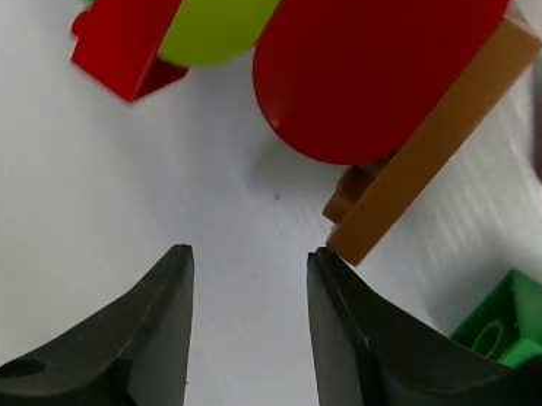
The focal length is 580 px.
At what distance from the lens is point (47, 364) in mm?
74

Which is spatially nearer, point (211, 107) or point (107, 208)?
point (211, 107)

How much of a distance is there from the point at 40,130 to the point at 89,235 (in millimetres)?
40

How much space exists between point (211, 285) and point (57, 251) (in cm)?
6.0

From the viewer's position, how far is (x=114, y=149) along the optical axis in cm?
18.2

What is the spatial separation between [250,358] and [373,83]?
4.57 inches

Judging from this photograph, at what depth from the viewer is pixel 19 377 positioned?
6.8 centimetres

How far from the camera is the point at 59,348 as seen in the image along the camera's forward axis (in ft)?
0.273

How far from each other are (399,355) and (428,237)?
89 mm

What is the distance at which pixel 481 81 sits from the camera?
4.47 inches

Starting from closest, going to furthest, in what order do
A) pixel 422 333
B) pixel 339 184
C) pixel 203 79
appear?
pixel 422 333
pixel 339 184
pixel 203 79

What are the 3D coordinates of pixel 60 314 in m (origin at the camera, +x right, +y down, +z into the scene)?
(-0.080, 0.042, 0.220)

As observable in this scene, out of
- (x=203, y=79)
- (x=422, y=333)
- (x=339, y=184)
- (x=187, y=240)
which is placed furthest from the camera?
(x=187, y=240)

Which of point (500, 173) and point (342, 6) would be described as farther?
point (500, 173)

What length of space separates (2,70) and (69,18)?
33 millimetres

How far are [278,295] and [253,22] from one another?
9.4 cm

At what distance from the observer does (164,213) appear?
0.186 meters

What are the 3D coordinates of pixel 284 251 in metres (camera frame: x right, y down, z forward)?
(0.004, 0.015, 0.179)

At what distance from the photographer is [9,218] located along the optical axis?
0.679 feet

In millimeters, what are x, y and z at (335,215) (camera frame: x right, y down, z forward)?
(15, 3, 138)

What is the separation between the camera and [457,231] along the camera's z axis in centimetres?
15.9

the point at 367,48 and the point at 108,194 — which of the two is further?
the point at 108,194

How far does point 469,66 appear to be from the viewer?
0.369 feet
